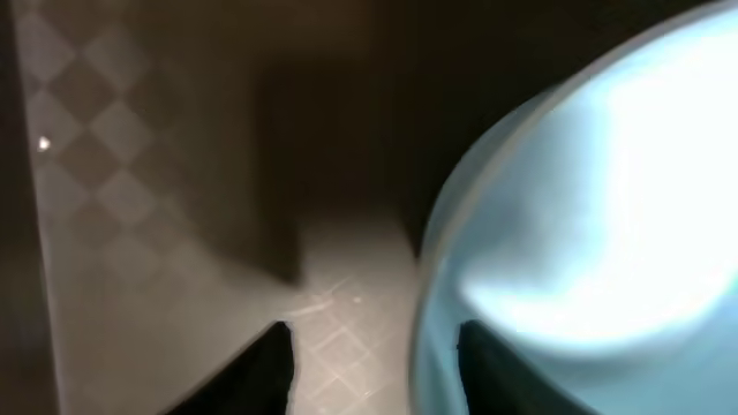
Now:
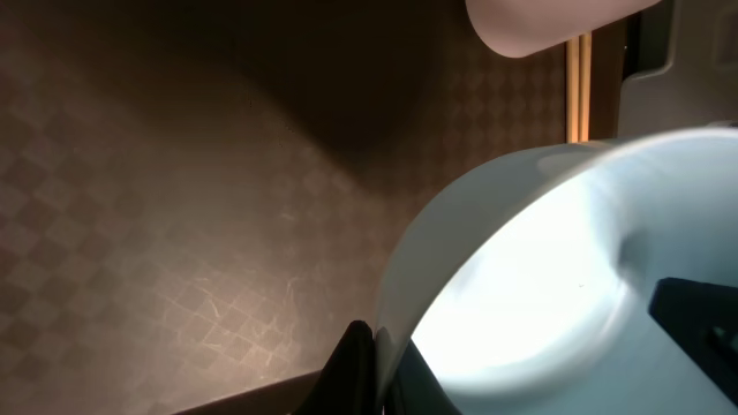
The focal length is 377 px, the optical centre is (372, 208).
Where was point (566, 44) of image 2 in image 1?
out of view
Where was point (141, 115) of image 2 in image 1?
[391, 240]
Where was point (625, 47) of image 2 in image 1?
out of view
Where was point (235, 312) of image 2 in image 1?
out of view
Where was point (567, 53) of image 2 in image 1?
out of view
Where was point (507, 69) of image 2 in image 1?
out of view
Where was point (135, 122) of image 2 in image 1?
[381, 249]
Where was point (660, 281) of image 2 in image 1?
out of view
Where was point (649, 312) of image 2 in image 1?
out of view
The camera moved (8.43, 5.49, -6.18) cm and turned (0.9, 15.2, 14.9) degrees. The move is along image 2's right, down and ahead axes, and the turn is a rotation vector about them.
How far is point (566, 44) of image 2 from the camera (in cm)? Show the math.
Same point in image 1: out of view, so can't triangulate
Depth ≈ 25.3 cm
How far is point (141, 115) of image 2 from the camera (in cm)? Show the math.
Same point in image 1: (391, 240)
Lens distortion: small
Corrected for the turn = (391, 240) rotated by (-0.9, -15.2, -14.9) degrees = (299, 254)
Disparity in x = 299 - 141 = 158 px
Pixels from centre = 299 - 372 = -73 px
Depth = (focal length × move right - pixels from centre × move ahead) / disparity = (377 × 8.43 - (-73) × (-6.18)) / 158 = (3178.11 - 451.14) / 158 = 2726.97 / 158 = 17.3 cm
